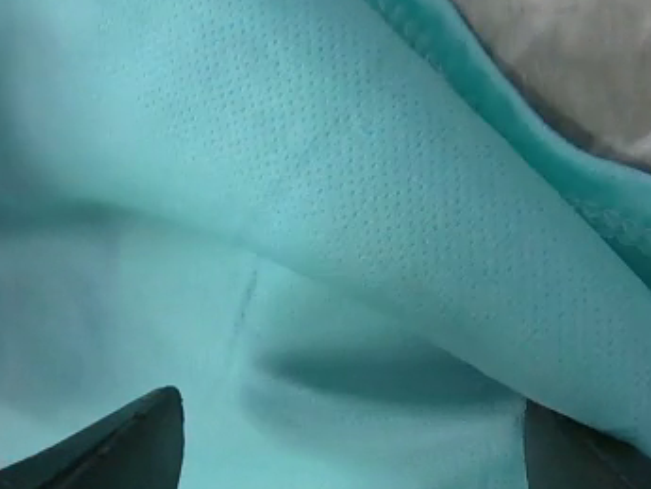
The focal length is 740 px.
[request] is the point at (400, 189) closer than 50 mm to the camera
Write 1 for yes and 0 for no.
[reply] 0
[request] In this picture, how far from the camera is the folded teal layers seen at (382, 338)?
[reply] 152 mm
[request] Where along the depth axis is the point at (242, 225), counting from the camera?
[reply] 137 mm
[request] Is the point at (546, 299) set back farther from the camera than the point at (510, 437)? Write 1 for yes and 0 for no.
[reply] 0
